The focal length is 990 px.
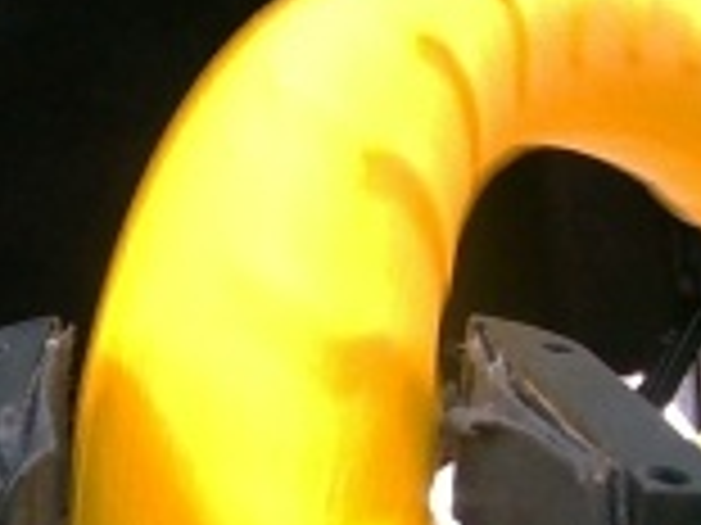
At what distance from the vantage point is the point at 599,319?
1582 mm

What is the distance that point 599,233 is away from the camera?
1.544m

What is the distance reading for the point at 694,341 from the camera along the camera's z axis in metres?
1.512

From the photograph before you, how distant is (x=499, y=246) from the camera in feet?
4.840

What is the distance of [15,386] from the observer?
0.086 m

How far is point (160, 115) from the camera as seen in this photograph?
47.36 inches

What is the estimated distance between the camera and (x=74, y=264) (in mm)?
1182

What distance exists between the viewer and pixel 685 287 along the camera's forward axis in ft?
5.166

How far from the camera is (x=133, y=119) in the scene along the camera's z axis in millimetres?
1186

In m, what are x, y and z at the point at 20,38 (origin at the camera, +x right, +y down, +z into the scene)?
(-0.379, -0.258, 1.104)

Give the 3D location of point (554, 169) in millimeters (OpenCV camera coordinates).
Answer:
(280, -128, 1483)
